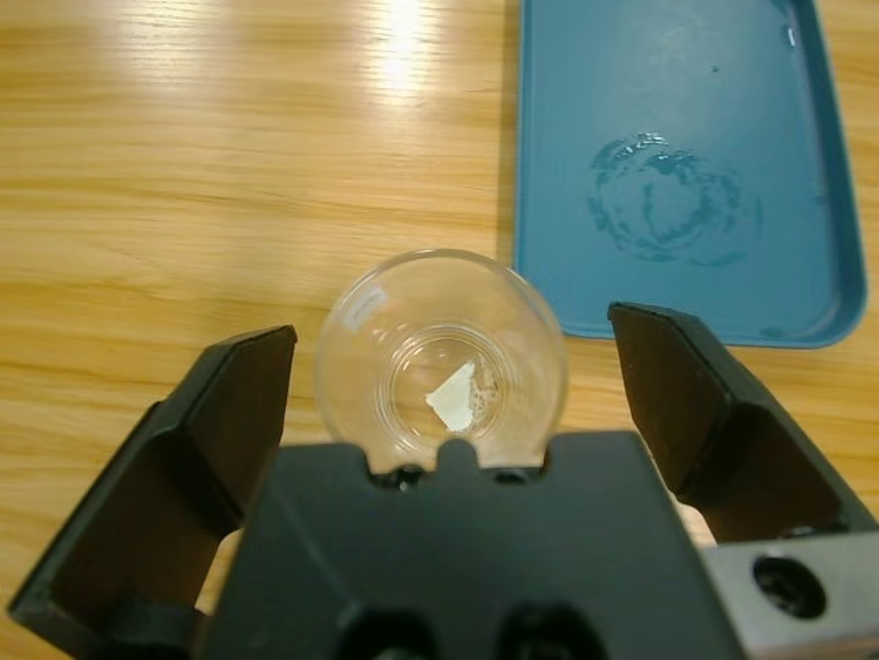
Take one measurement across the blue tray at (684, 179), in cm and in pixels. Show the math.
Actual size ≈ 16.8 cm
Edges: (518, 173), (849, 173)
Apparent size = 849 - 518 = 331 px
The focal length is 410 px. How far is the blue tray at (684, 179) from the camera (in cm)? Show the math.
Depth = focal length · actual size / apparent size = 410 · 16.8 / 331 = 20.8 cm
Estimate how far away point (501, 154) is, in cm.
21.7
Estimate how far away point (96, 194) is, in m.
0.218
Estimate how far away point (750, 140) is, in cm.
21.5
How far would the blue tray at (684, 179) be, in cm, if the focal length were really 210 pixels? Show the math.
Depth = focal length · actual size / apparent size = 210 · 16.8 / 331 = 10.7 cm
